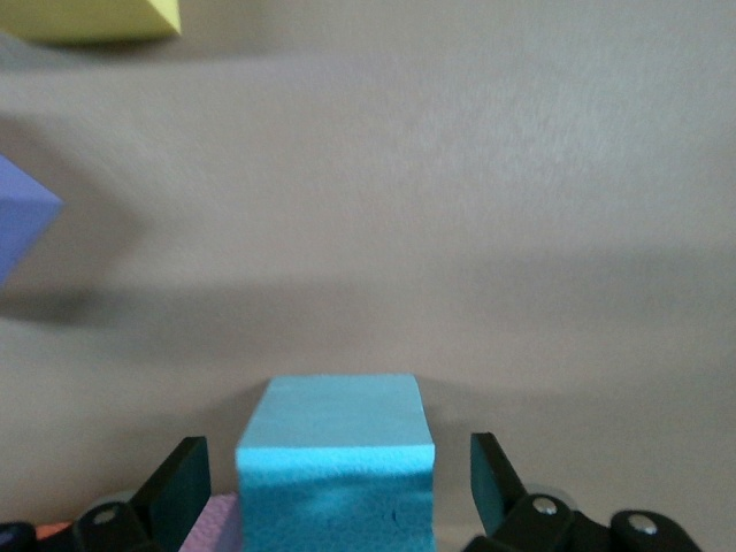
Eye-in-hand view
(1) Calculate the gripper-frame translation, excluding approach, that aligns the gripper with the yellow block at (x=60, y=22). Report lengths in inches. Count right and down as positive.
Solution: -3.8, -5.8
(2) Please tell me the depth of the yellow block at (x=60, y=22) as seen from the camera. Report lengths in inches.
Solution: 6.0
